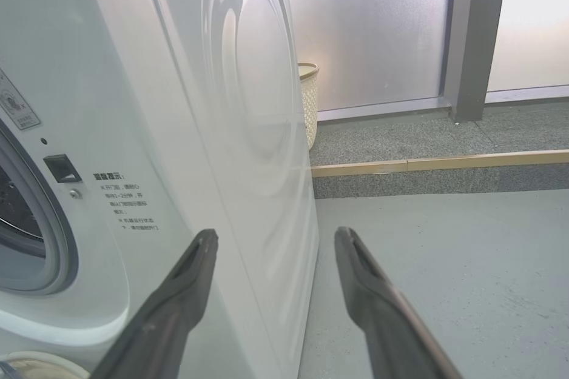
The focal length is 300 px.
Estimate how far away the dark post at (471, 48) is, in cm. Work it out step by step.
Actual size ≈ 13.1 cm
Edges: (448, 45), (493, 51)
Size in the image = √((493 − 448)² + (51 − 45)²) = 45 px
Depth = focal length × actual size ÷ size in the image = 300 × 13.1 ÷ 45 = 87.3 cm
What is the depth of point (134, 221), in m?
0.211
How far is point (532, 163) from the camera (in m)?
0.782
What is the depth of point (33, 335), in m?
0.414
